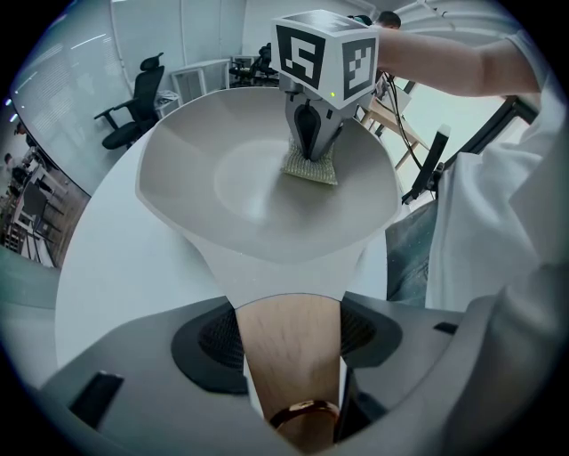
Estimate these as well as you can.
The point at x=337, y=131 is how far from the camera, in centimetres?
15.0
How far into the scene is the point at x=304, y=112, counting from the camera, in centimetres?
15.2
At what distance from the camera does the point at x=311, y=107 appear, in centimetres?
13.7
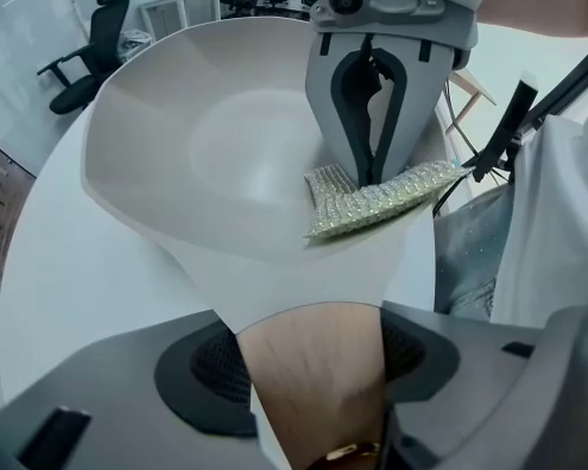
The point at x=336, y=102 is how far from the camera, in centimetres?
9.4
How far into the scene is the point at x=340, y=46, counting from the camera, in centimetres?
7.4
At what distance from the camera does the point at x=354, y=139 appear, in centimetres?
10.2
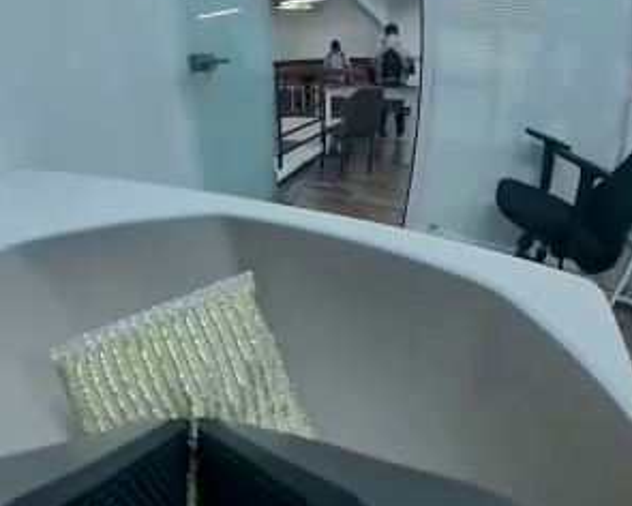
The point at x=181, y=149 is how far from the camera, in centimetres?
138.2
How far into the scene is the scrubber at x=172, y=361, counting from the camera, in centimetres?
11.0
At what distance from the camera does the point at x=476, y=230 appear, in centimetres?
206.4
